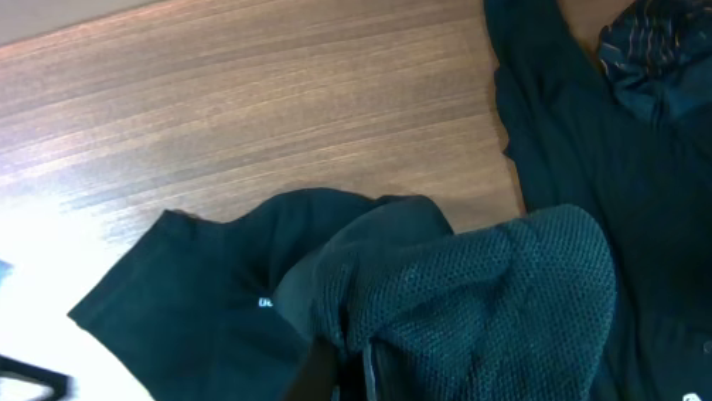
(1) Pick the farther one: pixel [426, 354] or pixel [671, 223].
Solution: Pixel [671, 223].
(2) Pixel [668, 187] — depth?
Solution: 469 mm.
(3) What's the z-distance of pixel [164, 391] from the camera?
Solution: 458 mm.
(4) Give me the direct distance from pixel [668, 187] to pixel [426, 354].
Solution: 488 mm.
(5) Between pixel [235, 95] and pixel [351, 206], what's the distance?
Solution: 187 mm.
(6) Checking: how far is pixel [33, 247] from my camera right now?
Solution: 490 mm.
(7) Need depth of pixel [351, 206] from the camera.
Solution: 483 mm.
(8) Estimate depth: pixel [235, 95].
Solution: 520 mm.
